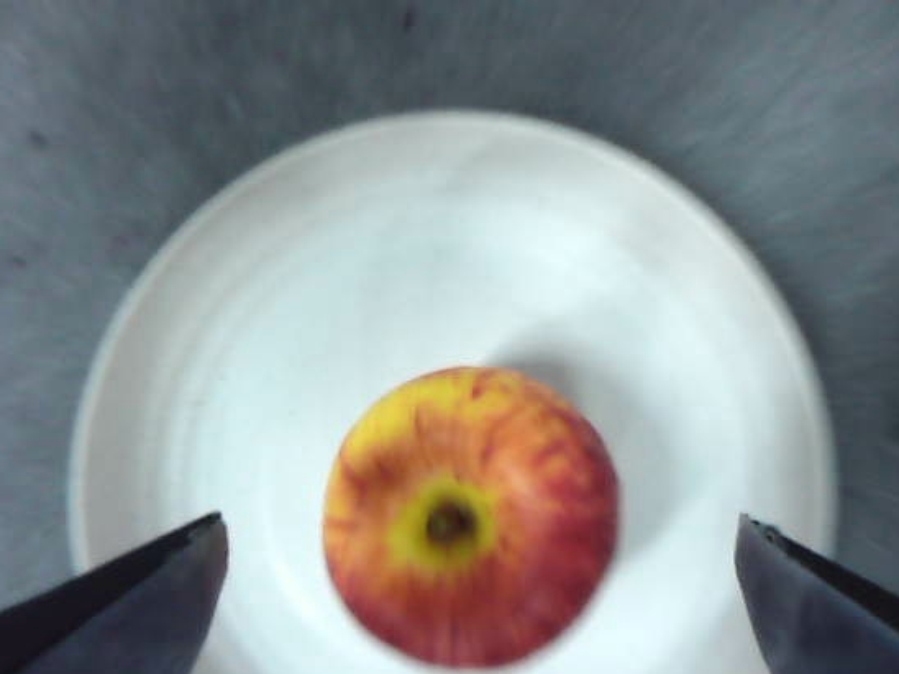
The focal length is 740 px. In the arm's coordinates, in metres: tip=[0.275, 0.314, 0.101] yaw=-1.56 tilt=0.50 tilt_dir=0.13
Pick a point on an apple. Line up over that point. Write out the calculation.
Apple: pixel (468, 515)
Spot straight below the gripper: (502, 528)
Error right in the picture ≈ -0.008 m
Error up in the picture ≈ 0.003 m
Picture right, in the arm's axes = (cos(yaw), sin(yaw)) = (cos(-1.56), sin(-1.56)) = (0.011, -1.000)
Picture up, in the arm's axes = (-sin(yaw), cos(yaw)) = (1.000, 0.011)
Move = error right * picture right + error up * picture up = -0.008 * (0.011, -1.000) + 0.003 * (1.000, 0.011) = (0.003, 0.008) m
Target = tip + move = (0.275, 0.314) + (0.003, 0.008) = (0.278, 0.322) m
Length of the move = sqrt(0.003^2 + 0.008^2) = 0.009 m
Lined up already (within 0.02 m)? 0.009 < 0.02, so yes
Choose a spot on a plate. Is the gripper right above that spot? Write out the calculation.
Plate: pixel (455, 248)
Spot straight below the gripper: (502, 528)
Error right in the picture ≈ -0.018 m
Error up in the picture ≈ 0.080 m
Picture right, in the arm's axes = (cos(yaw), sin(yaw)) = (cos(-1.56), sin(-1.56)) = (0.011, -1.000)
Picture up, in the arm's axes = (-sin(yaw), cos(yaw)) = (1.000, 0.011)
Move = error right * picture right + error up * picture up = -0.018 * (0.011, -1.000) + 0.080 * (1.000, 0.011) = (0.080, 0.019) m
Target = tip + move = (0.275, 0.314) + (0.080, 0.019) = (0.355, 0.333) m
Length of the move = sqrt(0.080^2 + 0.019^2) = 0.082 m
Lined up (within 0.02 m)? 0.082 >= 0.02, so no
